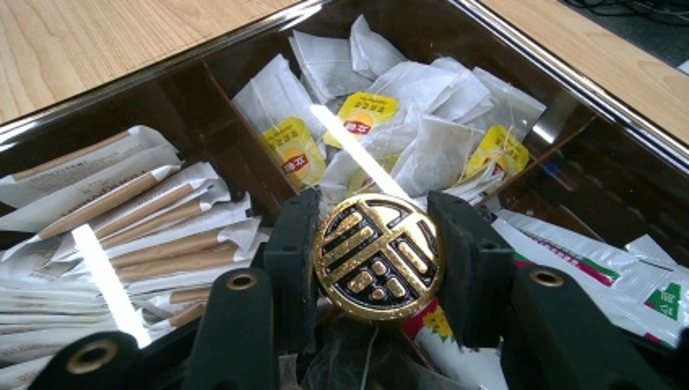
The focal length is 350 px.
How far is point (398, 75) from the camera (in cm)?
17.4
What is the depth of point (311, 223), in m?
0.085
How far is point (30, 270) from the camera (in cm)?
12.8
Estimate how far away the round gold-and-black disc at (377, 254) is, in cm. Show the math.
Real size ≈ 3.0 cm
Edges: (377, 194), (377, 319)
Size in pixels = 319 - 194 = 125 px
Distance = focal length * real size / size in pixels = 350 * 3.0 / 125 = 8.4 cm
